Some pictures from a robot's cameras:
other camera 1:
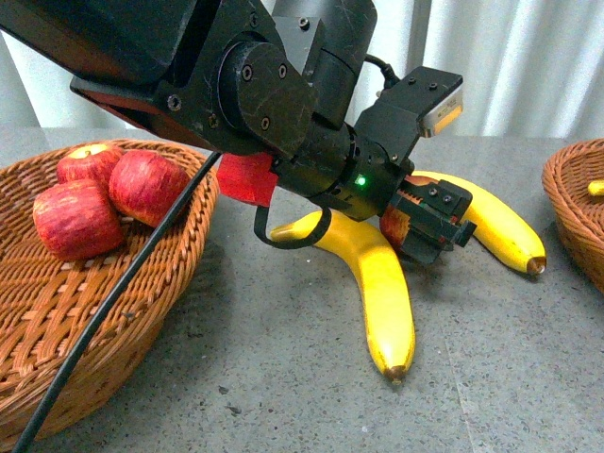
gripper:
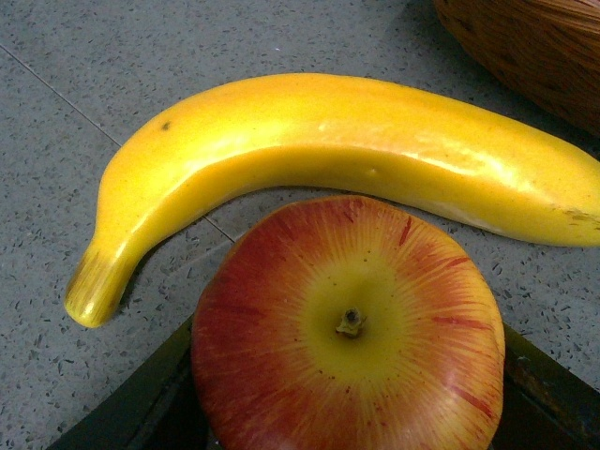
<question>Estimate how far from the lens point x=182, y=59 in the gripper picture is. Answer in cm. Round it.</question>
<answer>19</answer>
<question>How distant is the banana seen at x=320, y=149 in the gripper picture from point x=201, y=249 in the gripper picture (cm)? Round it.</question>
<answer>6</answer>
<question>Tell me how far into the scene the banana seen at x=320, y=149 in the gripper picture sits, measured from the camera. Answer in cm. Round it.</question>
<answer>13</answer>
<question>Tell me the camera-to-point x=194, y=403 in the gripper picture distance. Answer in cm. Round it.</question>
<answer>8</answer>
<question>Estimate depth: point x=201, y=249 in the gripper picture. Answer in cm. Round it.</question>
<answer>15</answer>
